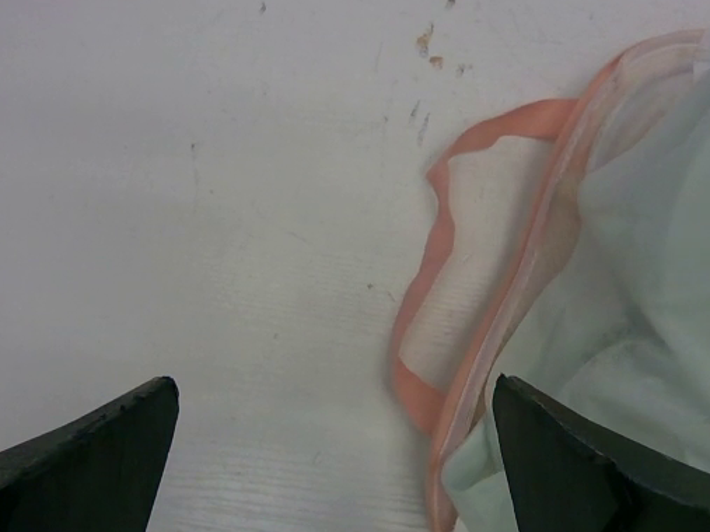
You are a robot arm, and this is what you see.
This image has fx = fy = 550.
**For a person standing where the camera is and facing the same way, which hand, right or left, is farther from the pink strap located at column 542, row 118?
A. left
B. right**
A. left

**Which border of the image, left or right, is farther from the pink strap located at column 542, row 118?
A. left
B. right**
A. left

